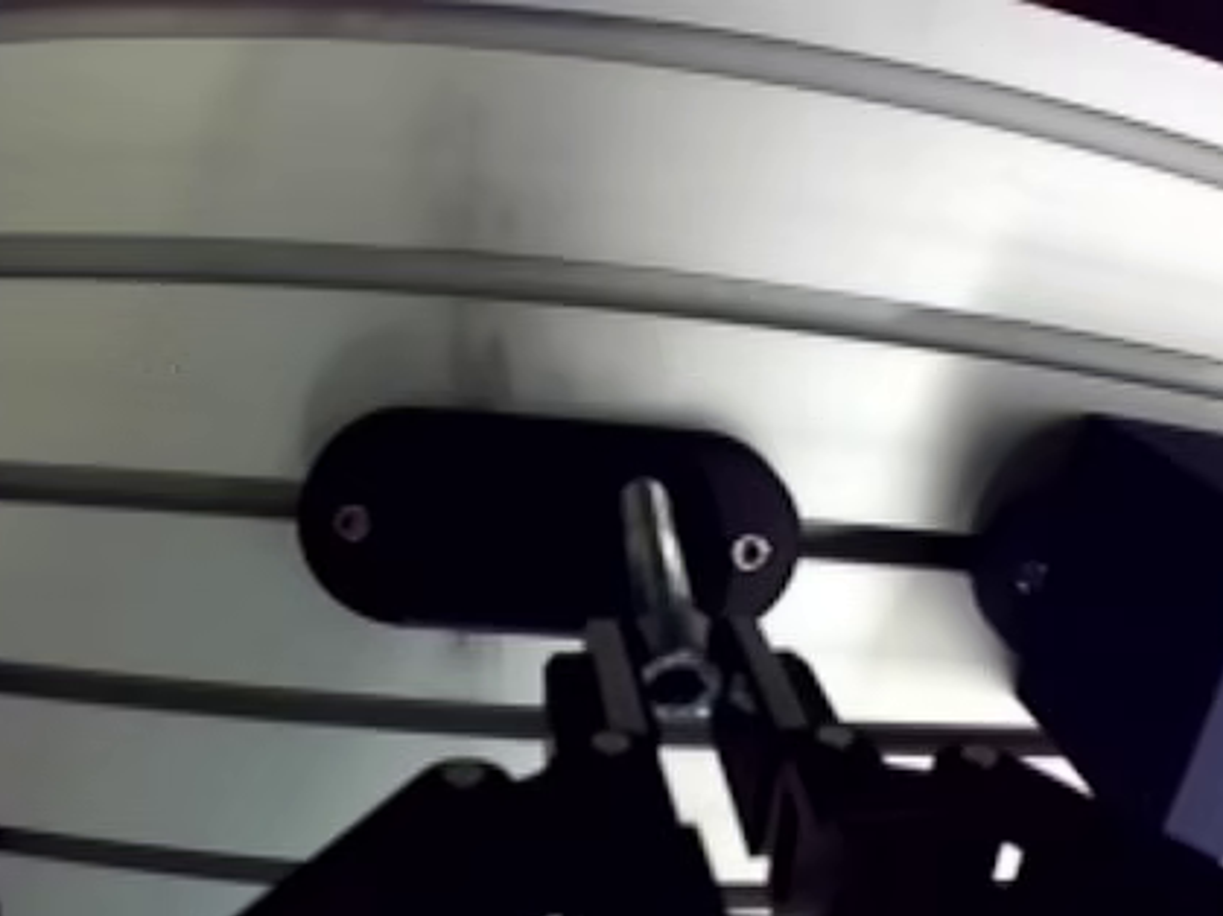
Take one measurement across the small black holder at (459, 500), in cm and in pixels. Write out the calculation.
Physical span ≈ 10.2 cm
Edge pixels: (302, 507), (796, 545)
Apparent span = √((796 − 302)² + (545 − 507)²) = 495 px
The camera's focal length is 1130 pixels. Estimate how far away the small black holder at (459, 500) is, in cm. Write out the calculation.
Depth = focal length × physical span / apparent span = 1130 × 10.2 / 495 = 23.3 cm
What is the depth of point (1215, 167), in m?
0.210
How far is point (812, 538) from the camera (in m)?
0.246
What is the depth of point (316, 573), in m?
0.227
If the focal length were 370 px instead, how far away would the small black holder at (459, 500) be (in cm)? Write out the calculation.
Depth = focal length × physical span / apparent span = 370 × 10.2 / 495 = 7.6 cm
